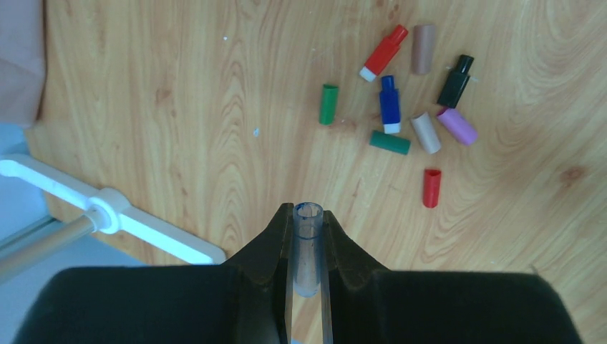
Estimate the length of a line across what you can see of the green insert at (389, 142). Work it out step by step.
True span: about 3.0 cm
Edges: (370, 137), (408, 147)
Span in pixels = sqrt((408 - 370)^2 + (147 - 137)^2) = 39 px
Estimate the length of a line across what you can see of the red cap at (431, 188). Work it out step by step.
True span: about 3.1 cm
Edges: (431, 207), (432, 169)
Span in pixels = sqrt((432 - 431)^2 + (207 - 169)^2) = 38 px
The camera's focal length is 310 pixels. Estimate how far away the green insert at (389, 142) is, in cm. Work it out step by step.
Depth = focal length * true span / span in pixels = 310 * 3.0 / 39 = 23.8 cm
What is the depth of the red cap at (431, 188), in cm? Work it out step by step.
Depth = focal length * true span / span in pixels = 310 * 3.1 / 38 = 25.3 cm
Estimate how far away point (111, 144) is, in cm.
37.0
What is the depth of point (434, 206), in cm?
25.1
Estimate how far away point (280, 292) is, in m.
0.071
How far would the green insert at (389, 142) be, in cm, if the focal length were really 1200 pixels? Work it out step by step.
Depth = focal length * true span / span in pixels = 1200 * 3.0 / 39 = 92.3 cm
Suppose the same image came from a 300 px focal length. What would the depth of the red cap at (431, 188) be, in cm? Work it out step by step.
Depth = focal length * true span / span in pixels = 300 * 3.1 / 38 = 24.5 cm
